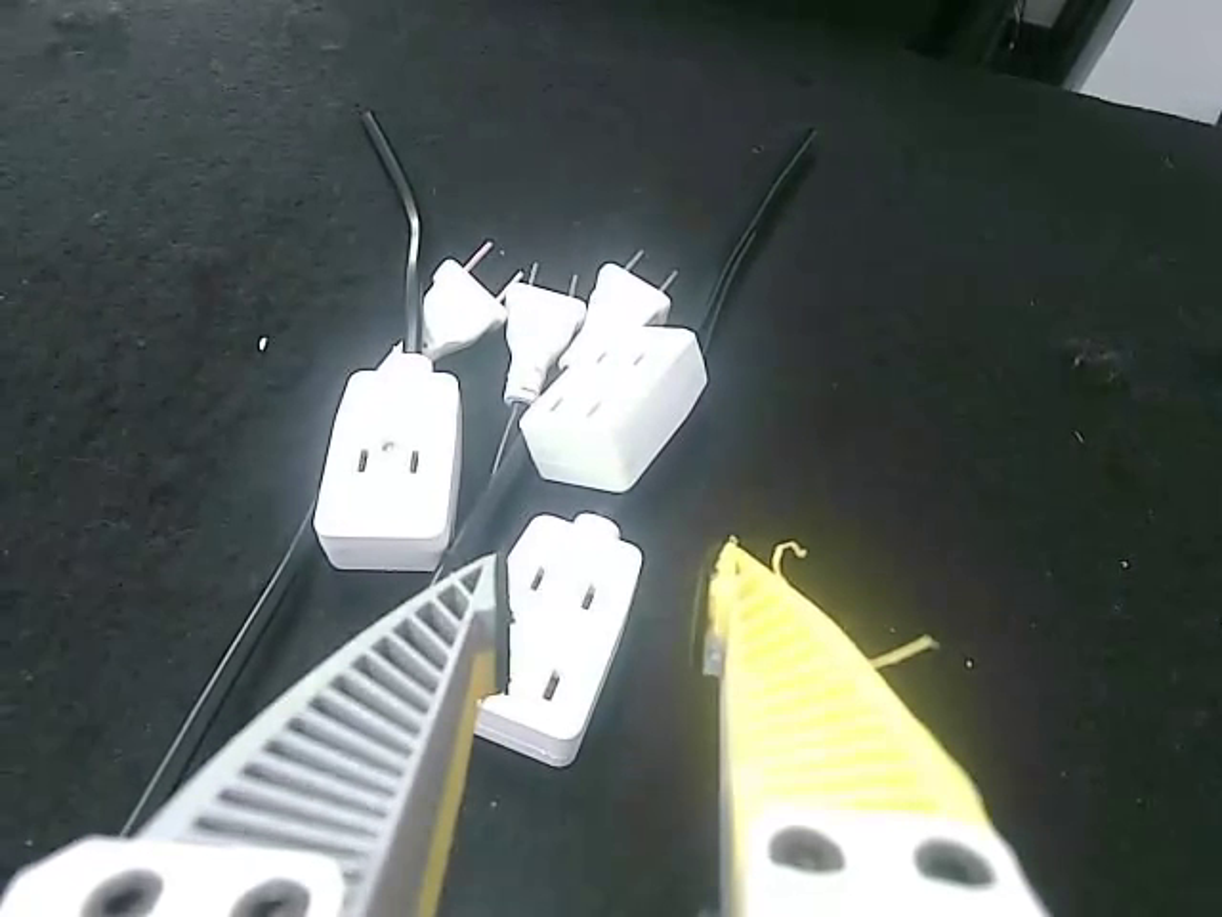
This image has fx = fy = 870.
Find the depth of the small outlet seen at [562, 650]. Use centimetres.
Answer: 17.6 centimetres.
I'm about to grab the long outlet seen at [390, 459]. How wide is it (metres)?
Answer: 0.031 metres.
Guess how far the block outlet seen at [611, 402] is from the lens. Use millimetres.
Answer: 209 millimetres.
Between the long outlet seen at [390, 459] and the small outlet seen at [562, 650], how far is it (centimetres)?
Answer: 6.2 centimetres.
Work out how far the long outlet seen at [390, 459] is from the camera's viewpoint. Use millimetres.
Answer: 203 millimetres.
